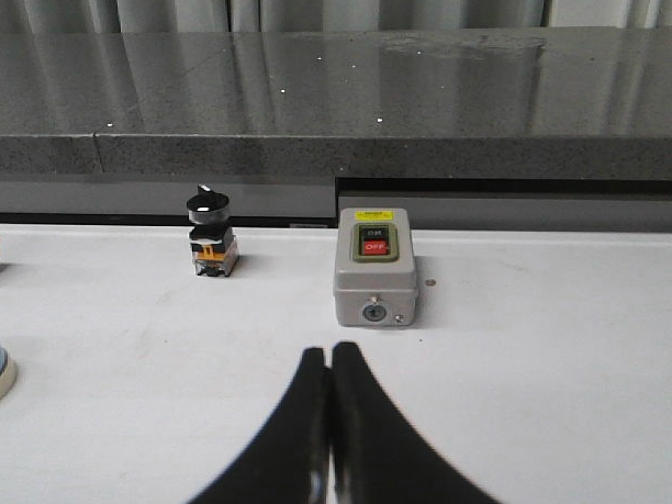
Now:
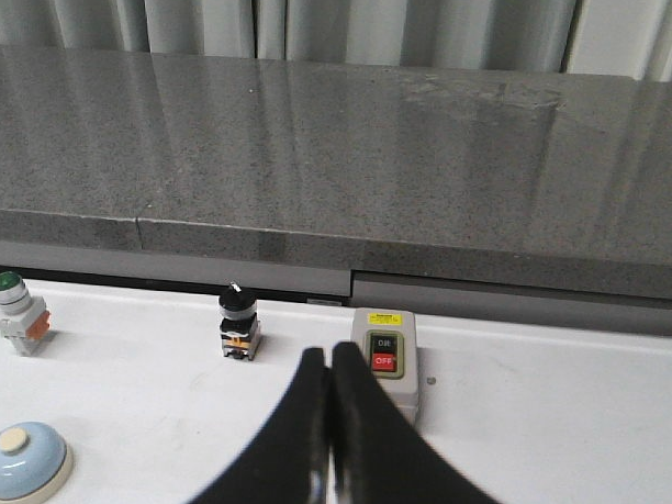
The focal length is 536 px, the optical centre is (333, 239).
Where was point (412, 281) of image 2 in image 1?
[403, 190]
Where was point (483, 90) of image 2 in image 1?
[465, 40]
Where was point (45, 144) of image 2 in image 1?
[1, 92]
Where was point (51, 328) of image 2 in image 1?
[0, 260]
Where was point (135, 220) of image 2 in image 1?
[93, 135]
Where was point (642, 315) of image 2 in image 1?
[658, 208]
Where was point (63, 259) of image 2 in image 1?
[16, 197]
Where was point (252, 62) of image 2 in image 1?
[225, 34]
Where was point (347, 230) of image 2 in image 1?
[328, 131]
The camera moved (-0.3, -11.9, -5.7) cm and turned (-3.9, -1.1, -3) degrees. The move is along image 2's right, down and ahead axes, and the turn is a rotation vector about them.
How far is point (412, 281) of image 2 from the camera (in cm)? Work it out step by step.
Same point in image 1: (403, 190)
Lens distortion: small
Without the rotation = (403, 190) rotated by (3.9, 1.1, 3) degrees = (418, 157)
Parallax in y = 157 − 281 = -124 px
Pixels from centre = 157 − 239 = -82 px
Depth = (focal length × move down − pixels from centre × move ahead) ÷ parallax = (536 × (-11.9) − (-82) × (-5.7)) ÷ (-124) = (-6378.4 − 467.4) ÷ (-124) = -6845.8 ÷ (-124) = 55.2 cm
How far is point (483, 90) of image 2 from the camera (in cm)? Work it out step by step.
Same point in image 1: (465, 40)
Lens distortion: small
Without the rotation = (465, 40) rotated by (3.9, 1.1, 3) degrees = (491, 4)
Parallax in y = 4 − 90 = -86 px
Pixels from centre = 4 − 239 = -235 px
Depth = (focal length × move down − pixels from centre × move ahead) ÷ parallax = (536 × (-11.9) − (-235) × (-5.7)) ÷ (-86) = (-6378.4 − 1339.5) ÷ (-86) = -7717.9 ÷ (-86) = 89.7 cm
